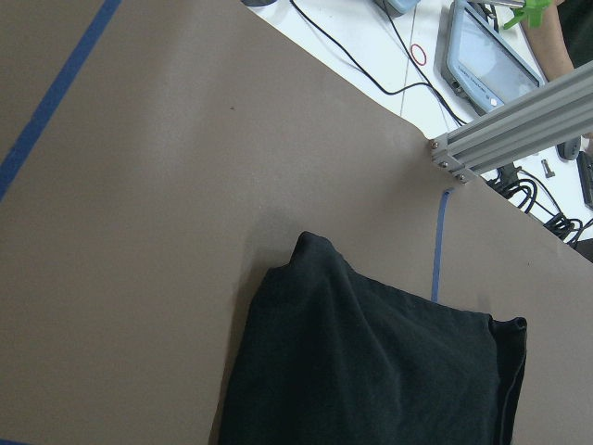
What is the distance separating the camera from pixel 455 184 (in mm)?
542

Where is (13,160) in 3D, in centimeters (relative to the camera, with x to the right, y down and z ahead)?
(-18.1, -4.1, 27.4)

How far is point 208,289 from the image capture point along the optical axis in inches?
12.87

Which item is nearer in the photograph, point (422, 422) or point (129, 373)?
point (129, 373)

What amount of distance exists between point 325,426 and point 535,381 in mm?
347

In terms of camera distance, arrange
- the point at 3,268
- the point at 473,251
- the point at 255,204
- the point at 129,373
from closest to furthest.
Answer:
1. the point at 3,268
2. the point at 129,373
3. the point at 255,204
4. the point at 473,251

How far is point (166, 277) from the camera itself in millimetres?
310

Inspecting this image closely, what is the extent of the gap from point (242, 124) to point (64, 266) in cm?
18.7

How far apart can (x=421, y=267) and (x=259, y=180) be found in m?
0.21

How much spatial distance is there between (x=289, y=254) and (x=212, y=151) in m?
0.11

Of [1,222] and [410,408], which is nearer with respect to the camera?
[1,222]

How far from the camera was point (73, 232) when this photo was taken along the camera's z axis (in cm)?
28.3

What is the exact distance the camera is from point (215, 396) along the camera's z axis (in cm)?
31.1

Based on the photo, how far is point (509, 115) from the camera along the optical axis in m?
0.45

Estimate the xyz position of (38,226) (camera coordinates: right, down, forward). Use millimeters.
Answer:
(-164, 1, 273)

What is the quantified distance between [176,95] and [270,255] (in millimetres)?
153

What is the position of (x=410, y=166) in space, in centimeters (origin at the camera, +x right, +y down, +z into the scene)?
(13.3, -6.8, 50.3)

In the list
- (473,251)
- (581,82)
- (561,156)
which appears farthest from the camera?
(561,156)

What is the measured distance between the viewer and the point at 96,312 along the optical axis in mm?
279

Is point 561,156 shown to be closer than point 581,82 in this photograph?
No

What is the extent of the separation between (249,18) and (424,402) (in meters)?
0.41

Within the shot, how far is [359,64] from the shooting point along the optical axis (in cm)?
67.2

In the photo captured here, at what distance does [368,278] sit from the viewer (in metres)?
0.42
